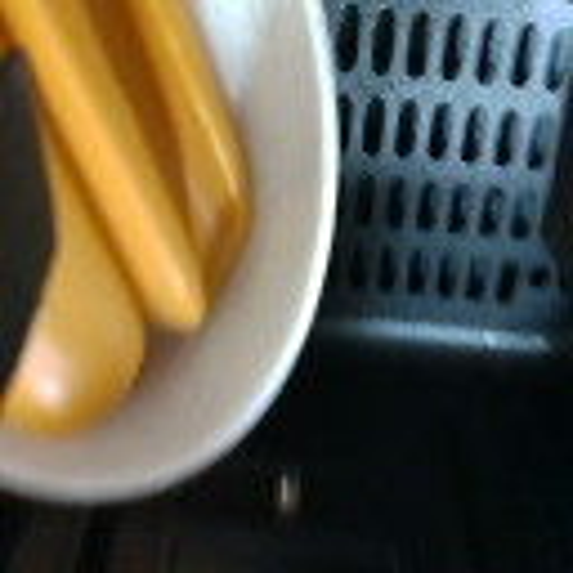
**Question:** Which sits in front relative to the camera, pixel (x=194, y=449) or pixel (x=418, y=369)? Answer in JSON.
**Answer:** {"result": "pixel (x=194, y=449)"}

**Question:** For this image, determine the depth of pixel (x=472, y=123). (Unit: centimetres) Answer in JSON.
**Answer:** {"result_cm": 20.7}

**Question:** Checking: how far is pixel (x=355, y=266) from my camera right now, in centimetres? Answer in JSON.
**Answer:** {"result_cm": 22.5}

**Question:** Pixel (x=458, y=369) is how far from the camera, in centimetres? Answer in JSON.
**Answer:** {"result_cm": 22.6}

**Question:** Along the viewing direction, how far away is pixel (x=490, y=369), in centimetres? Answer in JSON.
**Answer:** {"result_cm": 22.5}

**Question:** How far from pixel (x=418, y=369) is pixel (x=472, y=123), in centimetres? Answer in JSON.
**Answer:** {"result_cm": 7.5}

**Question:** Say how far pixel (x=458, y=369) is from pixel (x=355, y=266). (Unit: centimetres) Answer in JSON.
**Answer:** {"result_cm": 5.2}

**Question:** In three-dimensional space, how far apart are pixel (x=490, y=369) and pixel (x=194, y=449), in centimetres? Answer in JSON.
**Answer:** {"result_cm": 12.5}

